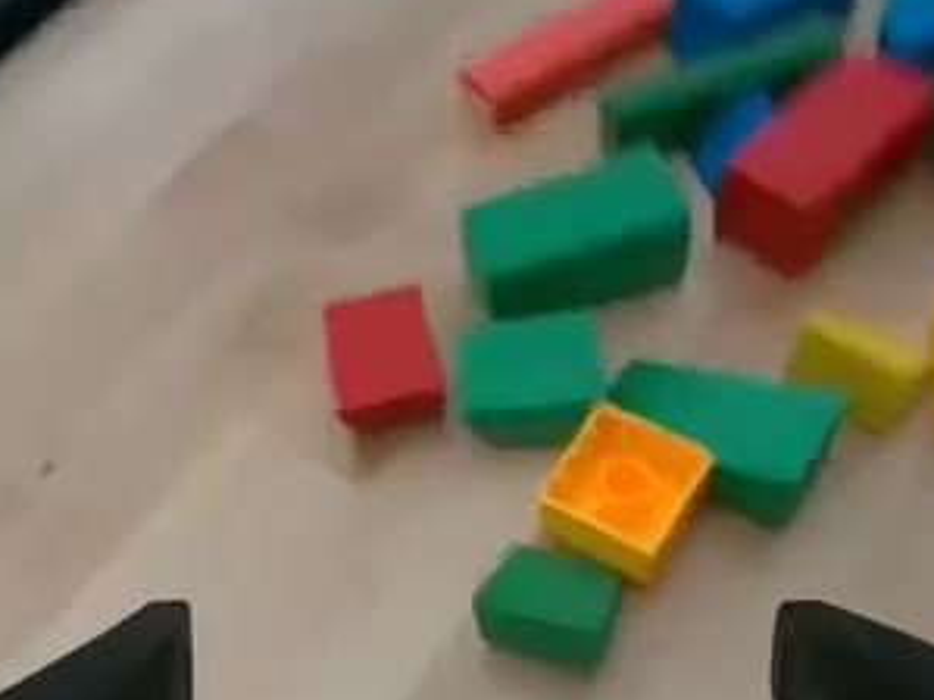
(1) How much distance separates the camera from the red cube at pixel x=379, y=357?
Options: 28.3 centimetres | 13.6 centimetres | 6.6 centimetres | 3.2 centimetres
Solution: 28.3 centimetres
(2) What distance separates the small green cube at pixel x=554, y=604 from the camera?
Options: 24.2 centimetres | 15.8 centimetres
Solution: 24.2 centimetres
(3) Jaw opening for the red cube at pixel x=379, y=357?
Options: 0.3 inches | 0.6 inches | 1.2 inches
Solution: 1.2 inches
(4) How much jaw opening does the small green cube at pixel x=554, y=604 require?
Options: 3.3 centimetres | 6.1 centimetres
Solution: 3.3 centimetres
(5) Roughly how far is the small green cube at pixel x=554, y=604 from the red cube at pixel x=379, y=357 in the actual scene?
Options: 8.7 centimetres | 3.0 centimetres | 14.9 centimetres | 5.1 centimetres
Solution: 8.7 centimetres
